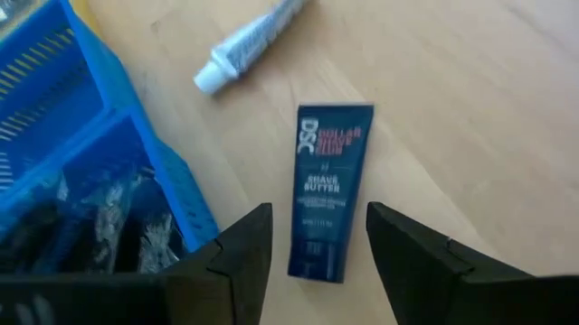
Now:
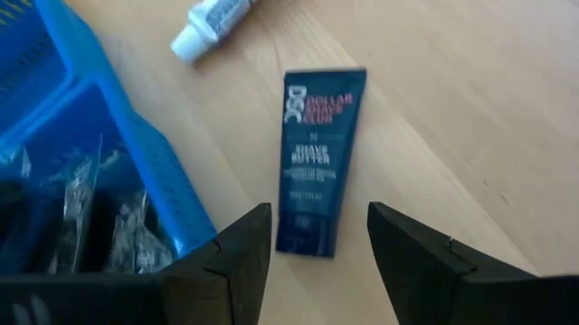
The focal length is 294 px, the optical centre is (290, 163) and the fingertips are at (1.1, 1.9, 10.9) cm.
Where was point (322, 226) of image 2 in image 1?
[332, 250]
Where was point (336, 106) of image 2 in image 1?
[346, 138]
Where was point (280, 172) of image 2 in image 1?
[293, 200]
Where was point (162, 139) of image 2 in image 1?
[184, 166]
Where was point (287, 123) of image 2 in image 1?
[300, 153]
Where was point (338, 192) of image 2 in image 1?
[347, 219]
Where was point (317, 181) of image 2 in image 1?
[327, 208]
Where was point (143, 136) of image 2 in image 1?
[168, 163]
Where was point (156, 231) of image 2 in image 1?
[180, 254]
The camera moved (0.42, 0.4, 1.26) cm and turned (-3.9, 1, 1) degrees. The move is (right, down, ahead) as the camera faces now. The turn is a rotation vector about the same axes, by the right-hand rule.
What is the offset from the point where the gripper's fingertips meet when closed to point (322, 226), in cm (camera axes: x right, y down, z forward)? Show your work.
In image 1: (332, 250)
Lens distortion: small
Without the rotation = (332, 250) rotated by (3.9, -1, -1) degrees = (327, 228)
Parallax in x = 327 - 322 = 5 px, too small to triangulate
Depth by eye ~ 12.6 cm
Right of the camera = (x - centre x) * depth / focal length = (322 - 290) * 12.6 / 294 = 1.4 cm
Down from the camera = (y - centre y) * depth / focal length = (226 - 163) * 12.6 / 294 = 2.7 cm
Offset = (right, down, depth) - fingertips = (1.4, 2.7, 12.6) - (1.1, 1.9, 10.9) = (0.3, 0.8, 1.7) cm
Between the fingers? maybe
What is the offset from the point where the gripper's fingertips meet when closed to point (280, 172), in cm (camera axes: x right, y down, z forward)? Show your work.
In image 1: (293, 200)
Lens distortion: small
Without the rotation = (293, 200) rotated by (3.9, -1, -1) degrees = (288, 180)
Parallax in x = 288 - 280 = 8 px, too small to triangulate
Depth by eye ~ 14.3 cm
Right of the camera = (x - centre x) * depth / focal length = (280 - 290) * 14.3 / 294 = -0.5 cm
Down from the camera = (y - centre y) * depth / focal length = (172 - 163) * 14.3 / 294 = 0.4 cm
Offset = (right, down, depth) - fingertips = (-0.5, 0.4, 14.3) - (1.1, 1.9, 10.9) = (-1.6, -1.5, 3.4) cm
Between the fingers? no
